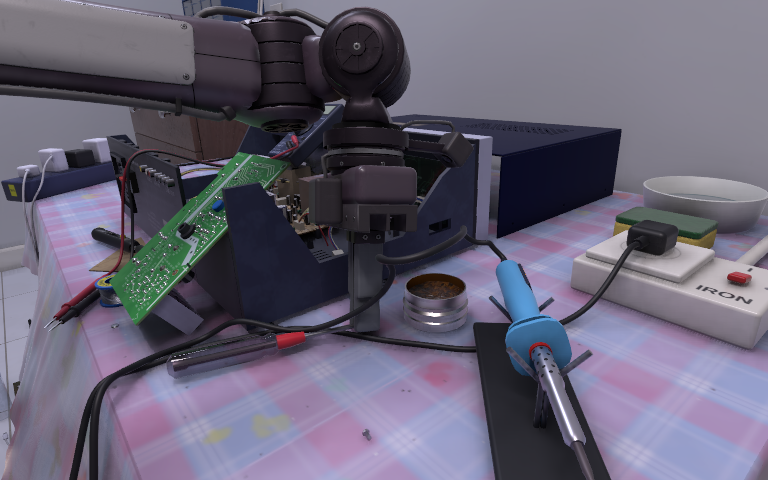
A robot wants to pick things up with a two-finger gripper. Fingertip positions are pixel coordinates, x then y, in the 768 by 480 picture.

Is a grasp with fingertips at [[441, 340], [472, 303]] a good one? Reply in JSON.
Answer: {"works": true}

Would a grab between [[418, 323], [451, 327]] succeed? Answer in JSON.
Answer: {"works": false, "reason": "too_narrow"}

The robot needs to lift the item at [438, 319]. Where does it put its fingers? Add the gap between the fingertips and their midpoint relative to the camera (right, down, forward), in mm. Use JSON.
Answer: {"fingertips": [[389, 313], [480, 319]], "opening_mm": 80, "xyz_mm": [44, 67, 402]}

